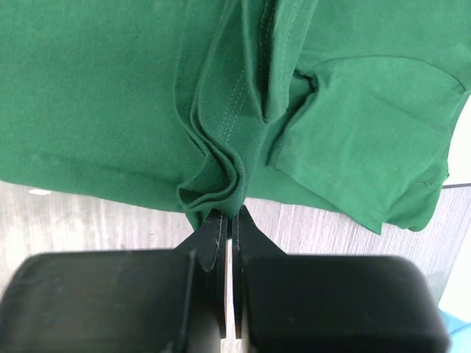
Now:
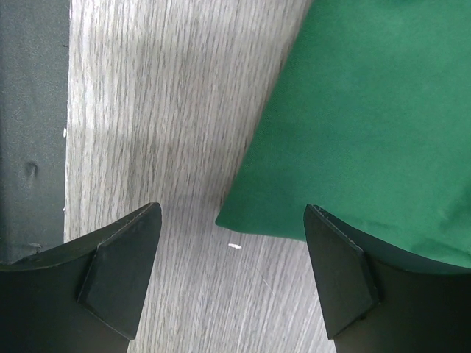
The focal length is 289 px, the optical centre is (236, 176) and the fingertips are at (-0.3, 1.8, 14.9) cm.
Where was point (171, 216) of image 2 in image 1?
out of view
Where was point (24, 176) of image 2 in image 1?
out of view
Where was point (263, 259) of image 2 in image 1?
[79, 203]
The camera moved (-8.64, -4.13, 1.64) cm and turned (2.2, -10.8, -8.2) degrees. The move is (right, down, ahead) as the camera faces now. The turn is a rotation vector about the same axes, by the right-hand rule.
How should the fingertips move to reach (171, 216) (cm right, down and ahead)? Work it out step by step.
Match in image 1: out of view, so can't triangulate
Estimated depth ≈ 16.4 cm
Right of the camera = (x − centre x) × depth / focal length = (171 − 236) × 16.4 / 289 = -3.7 cm
Down from the camera = (y − centre y) × depth / focal length = (216 − 176) × 16.4 / 289 = 2.3 cm
From the fingertips = (right, down, depth) − fingertips = (-3.7, 2.3, 16.4) − (-0.3, 1.8, 14.9) = (-3.4, 0.5, 1.5) cm
Would closing now pinch that exact spot? maybe
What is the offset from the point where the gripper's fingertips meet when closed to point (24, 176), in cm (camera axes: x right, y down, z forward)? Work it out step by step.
Match in image 1: out of view, so can't triangulate
Estimated depth ≈ 14.5 cm
Right of the camera ≈ -10.8 cm
Down from the camera ≈ 0.0 cm
From the fingertips = (right, down, depth) − fingertips = (-10.8, 0.0, 14.5) − (-0.3, 1.8, 14.9) = (-10.5, -1.8, -0.4) cm
Would closing now pinch that exact spot? no
